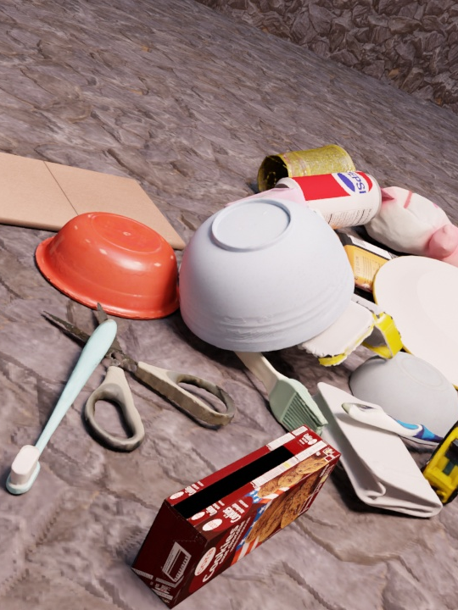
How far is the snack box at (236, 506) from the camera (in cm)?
45.6
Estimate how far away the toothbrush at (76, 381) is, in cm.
49.6
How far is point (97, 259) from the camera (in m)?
0.645
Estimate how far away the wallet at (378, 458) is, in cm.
59.1
